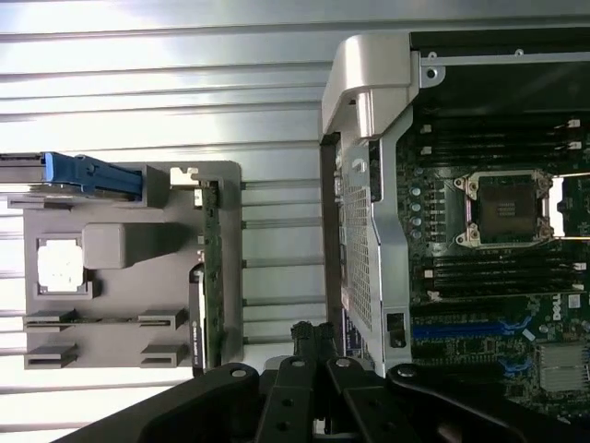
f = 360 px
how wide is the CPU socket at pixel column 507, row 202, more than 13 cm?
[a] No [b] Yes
a
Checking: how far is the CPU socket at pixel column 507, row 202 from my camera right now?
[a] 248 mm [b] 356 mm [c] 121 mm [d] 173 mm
b
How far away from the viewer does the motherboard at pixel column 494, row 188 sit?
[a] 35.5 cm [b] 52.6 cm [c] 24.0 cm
a
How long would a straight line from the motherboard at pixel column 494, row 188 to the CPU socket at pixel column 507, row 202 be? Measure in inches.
0.7 in.
